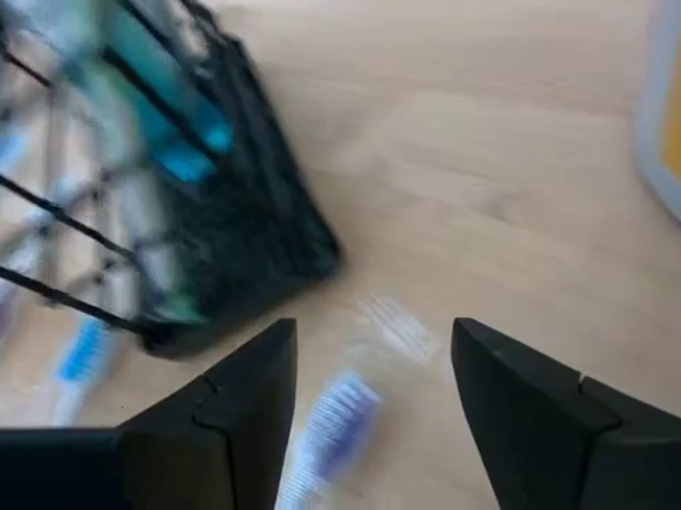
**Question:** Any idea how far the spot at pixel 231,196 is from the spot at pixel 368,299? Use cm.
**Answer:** 6.9 cm

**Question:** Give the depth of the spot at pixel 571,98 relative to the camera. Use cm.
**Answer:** 15.6 cm

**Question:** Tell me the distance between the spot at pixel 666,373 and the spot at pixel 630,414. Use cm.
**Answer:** 6.4 cm

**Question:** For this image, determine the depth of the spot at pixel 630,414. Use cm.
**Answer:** 6.2 cm

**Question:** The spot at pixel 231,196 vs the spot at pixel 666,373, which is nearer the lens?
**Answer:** The spot at pixel 666,373

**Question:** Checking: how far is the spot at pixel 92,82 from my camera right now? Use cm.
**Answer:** 15.4 cm

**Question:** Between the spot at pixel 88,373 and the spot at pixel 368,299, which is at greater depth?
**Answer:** The spot at pixel 88,373

